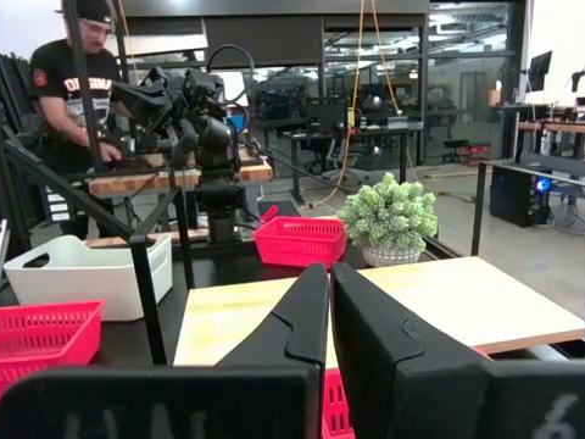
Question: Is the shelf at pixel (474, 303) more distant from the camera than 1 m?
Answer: no

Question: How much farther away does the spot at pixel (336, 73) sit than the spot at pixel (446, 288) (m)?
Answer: 4.14 m

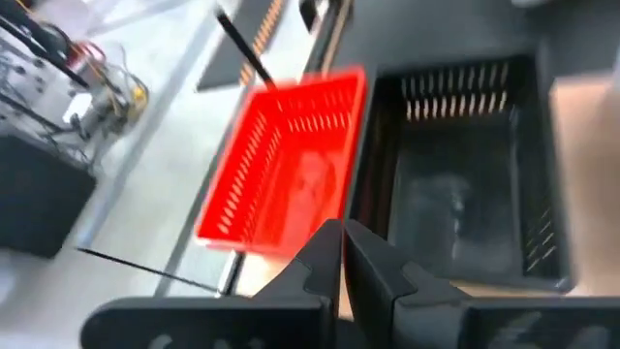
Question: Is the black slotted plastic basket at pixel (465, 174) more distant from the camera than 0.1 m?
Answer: yes

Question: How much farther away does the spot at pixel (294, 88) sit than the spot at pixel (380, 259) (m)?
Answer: 0.21 m

